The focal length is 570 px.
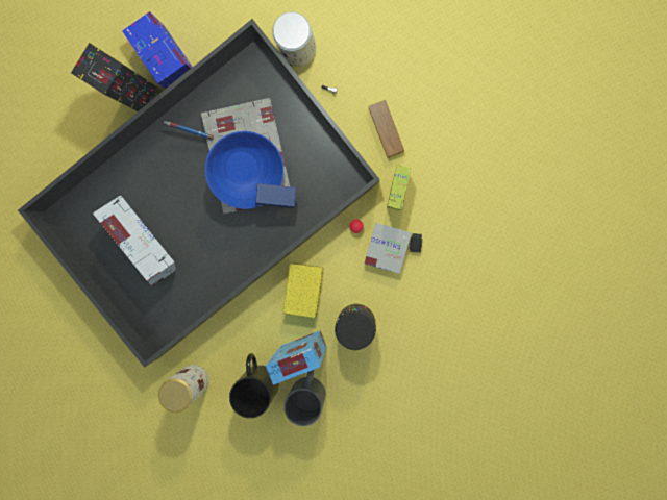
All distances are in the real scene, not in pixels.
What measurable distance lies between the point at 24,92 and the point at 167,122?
327mm

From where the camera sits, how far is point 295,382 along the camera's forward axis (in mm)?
1210

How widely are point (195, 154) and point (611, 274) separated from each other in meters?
0.90

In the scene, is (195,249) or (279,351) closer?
(279,351)

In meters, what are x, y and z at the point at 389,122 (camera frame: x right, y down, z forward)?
(0.114, -0.261, 1.171)

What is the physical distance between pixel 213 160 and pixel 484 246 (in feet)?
1.89

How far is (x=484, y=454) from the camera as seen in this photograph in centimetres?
120.0

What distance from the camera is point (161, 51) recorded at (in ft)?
3.74

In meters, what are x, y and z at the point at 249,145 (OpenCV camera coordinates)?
(-0.168, -0.210, 1.164)

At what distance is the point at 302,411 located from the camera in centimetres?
120.8

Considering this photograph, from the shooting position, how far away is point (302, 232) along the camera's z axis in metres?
1.21

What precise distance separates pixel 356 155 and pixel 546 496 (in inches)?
32.20

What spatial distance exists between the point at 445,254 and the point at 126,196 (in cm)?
68.0

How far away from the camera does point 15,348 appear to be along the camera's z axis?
4.138 feet

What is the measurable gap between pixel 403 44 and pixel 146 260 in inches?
26.68

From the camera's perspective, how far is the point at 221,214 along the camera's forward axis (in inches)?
47.95

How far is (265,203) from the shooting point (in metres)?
1.13

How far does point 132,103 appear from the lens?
112.2 centimetres

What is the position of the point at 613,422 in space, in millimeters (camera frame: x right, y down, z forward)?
(589, 363, 1179)
